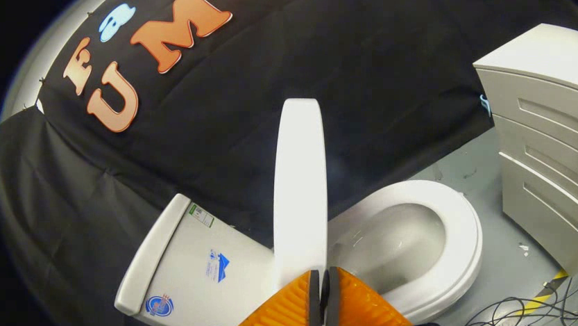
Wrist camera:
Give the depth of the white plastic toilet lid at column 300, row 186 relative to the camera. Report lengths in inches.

5.9

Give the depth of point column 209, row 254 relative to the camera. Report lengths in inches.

17.8

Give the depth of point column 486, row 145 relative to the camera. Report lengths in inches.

31.9

